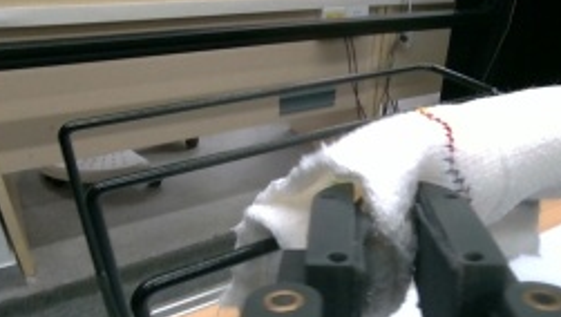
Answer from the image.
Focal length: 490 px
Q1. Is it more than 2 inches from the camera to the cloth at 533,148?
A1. Yes.

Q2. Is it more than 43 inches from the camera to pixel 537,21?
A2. Yes.

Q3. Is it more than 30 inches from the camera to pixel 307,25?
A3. Yes.

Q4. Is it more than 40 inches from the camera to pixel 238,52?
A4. Yes.

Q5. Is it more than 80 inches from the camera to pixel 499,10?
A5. No.

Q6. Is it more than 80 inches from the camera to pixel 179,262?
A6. No.

